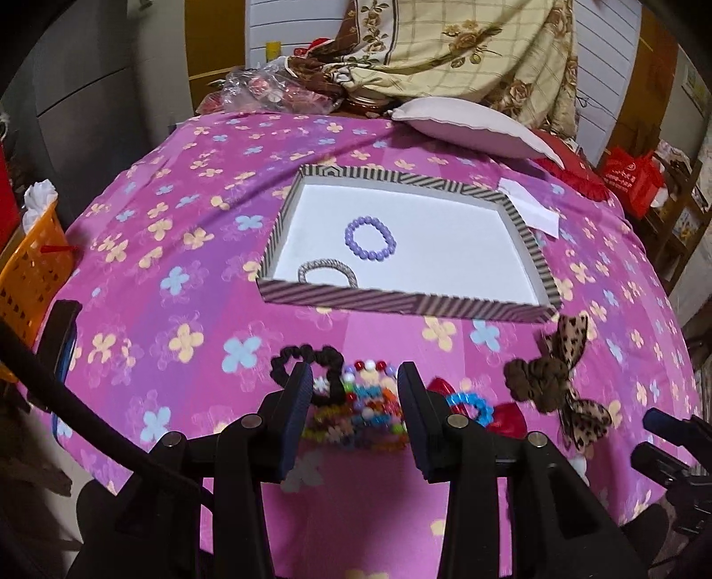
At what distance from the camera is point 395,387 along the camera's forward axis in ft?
0.746

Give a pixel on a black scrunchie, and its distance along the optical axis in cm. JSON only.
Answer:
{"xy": [331, 359], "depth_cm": 21.9}

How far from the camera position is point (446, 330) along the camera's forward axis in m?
0.266

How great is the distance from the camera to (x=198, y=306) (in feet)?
0.844

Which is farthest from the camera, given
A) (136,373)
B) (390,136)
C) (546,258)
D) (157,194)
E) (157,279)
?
(390,136)

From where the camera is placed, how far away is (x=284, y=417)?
0.262ft

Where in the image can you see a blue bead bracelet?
[474, 401]

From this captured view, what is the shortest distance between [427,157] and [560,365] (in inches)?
18.75

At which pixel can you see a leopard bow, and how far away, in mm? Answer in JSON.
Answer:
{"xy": [568, 356], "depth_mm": 212}

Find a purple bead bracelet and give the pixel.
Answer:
(370,238)

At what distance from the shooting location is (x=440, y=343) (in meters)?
0.256

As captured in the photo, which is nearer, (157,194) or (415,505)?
(415,505)

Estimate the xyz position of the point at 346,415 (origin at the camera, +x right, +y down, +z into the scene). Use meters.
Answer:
(-0.007, 0.090, 0.198)

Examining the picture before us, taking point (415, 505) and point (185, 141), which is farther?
point (185, 141)

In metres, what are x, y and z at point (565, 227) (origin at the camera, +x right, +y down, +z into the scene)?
(0.431, -0.147, 0.429)

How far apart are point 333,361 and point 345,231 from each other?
0.571 feet

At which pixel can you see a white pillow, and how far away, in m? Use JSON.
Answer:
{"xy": [472, 127], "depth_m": 0.449}

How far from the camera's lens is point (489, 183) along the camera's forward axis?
18.84 inches

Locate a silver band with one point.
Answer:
(327, 271)

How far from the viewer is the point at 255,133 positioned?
0.545 m

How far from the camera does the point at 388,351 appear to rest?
0.813 feet

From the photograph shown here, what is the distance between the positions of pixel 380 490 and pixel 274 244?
0.837 feet

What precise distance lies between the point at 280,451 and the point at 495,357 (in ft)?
0.806
